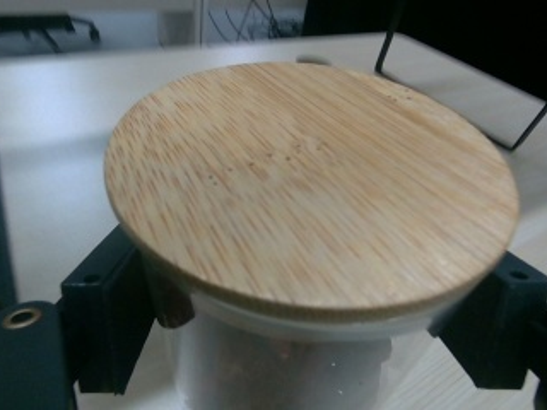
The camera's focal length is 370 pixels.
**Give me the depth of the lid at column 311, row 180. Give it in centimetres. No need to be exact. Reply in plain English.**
The range from the camera to the lid at column 311, row 180 is 7 centimetres.

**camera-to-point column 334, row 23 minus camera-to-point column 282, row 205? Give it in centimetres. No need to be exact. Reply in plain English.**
Subtracting the depth of point column 282, row 205 from that of point column 334, row 23 gives 128 centimetres.

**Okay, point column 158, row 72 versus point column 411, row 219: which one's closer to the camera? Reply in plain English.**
Of point column 158, row 72 and point column 411, row 219, the one in front from the camera's view is point column 411, row 219.

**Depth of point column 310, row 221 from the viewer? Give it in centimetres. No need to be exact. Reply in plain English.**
Point column 310, row 221 has a depth from the camera of 6 centimetres.

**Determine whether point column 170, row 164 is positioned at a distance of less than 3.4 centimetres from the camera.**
No.

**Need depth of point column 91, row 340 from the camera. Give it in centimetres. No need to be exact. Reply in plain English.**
From the viewpoint of this photo, point column 91, row 340 is 7 centimetres away.

